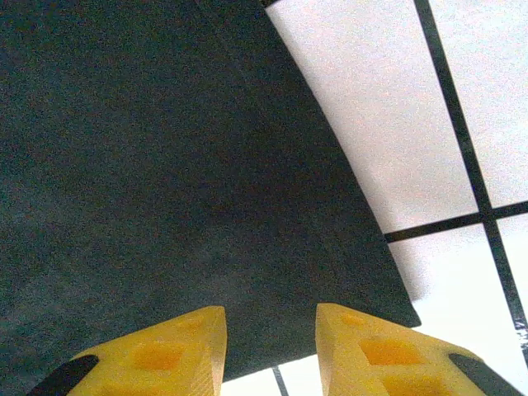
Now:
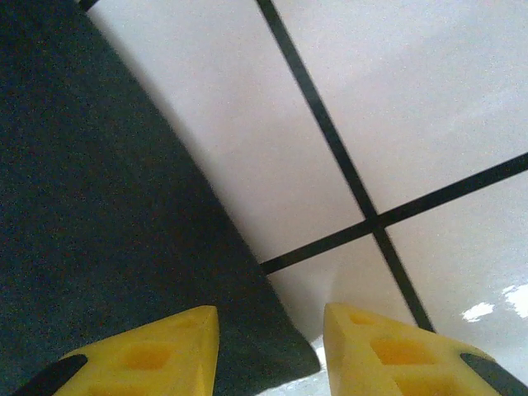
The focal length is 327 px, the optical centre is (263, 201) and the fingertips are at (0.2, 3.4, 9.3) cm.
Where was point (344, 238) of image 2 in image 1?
[457, 223]
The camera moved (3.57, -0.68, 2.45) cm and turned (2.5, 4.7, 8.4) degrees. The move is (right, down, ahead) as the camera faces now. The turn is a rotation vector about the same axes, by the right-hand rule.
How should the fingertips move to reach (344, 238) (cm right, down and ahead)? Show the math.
In image 1: (457, 223)
Lens distortion: small
Corrected for the turn = (457, 223) rotated by (-2.5, -4.7, -8.4) degrees = (425, 211)
Parallax in x = 425 − 344 = 81 px
Pixels from centre = 425 − 263 = 162 px
Depth = (focal length × move right − pixels from centre × move ahead) ÷ parallax = (327 × 3.57 − 162 × 2.45) ÷ 81 = (1167.39 − 396.9) ÷ 81 = 770.49 ÷ 81 = 9.5 cm
Right of the camera = (x − centre x) × depth ÷ focal length = (344 − 263) × 9.5 ÷ 327 = 2.4 cm
Down from the camera = (y − centre y) × depth ÷ focal length = (238 − 201) × 9.5 ÷ 327 = 1.1 cm
From the fingertips = (right, down, depth) − fingertips = (2.4, 1.1, 9.5) − (0.2, 3.4, 9.3) = (2.2, -2.3, 0.2) cm
Between the fingers? no
